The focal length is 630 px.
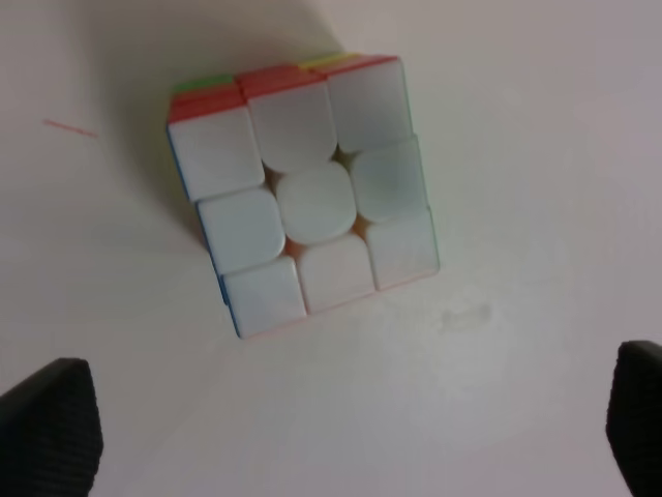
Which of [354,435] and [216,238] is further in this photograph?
[354,435]

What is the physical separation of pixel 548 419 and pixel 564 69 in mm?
144

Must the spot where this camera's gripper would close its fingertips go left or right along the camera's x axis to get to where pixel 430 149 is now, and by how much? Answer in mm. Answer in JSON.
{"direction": "right", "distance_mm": 29}

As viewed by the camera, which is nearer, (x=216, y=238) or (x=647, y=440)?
(x=647, y=440)

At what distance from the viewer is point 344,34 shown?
19.6 cm

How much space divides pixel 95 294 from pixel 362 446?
0.117 metres

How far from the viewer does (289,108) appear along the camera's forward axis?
0.142 metres

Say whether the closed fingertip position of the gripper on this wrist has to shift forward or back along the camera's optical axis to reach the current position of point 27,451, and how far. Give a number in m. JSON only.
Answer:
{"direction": "back", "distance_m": 0.025}

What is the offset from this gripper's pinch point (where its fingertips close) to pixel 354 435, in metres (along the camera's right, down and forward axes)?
(0.004, 0.044, 0.126)

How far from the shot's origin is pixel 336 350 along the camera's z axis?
0.231 m

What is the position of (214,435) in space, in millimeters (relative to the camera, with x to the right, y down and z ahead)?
(-43, 67, 229)

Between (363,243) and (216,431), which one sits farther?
(216,431)

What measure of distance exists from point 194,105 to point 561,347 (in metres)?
0.181

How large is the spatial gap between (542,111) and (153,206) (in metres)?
0.136

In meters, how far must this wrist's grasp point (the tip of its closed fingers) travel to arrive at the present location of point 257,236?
0.048

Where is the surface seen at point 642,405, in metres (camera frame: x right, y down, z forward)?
(0.053, 0.026, 0.108)

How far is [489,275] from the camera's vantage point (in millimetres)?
239

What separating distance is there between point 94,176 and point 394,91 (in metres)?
0.096

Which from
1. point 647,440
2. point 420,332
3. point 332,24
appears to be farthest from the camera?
point 420,332

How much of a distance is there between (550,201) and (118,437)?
0.176 metres

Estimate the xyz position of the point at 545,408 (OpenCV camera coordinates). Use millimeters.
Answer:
(89, 67, 268)

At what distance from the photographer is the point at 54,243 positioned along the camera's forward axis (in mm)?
192

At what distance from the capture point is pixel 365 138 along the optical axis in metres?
0.150

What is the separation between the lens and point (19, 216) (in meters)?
0.187

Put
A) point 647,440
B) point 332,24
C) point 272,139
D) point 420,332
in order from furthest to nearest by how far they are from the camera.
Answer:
point 420,332, point 332,24, point 272,139, point 647,440

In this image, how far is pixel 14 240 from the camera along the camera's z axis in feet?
0.620

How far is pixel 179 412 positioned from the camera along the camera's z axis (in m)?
0.222
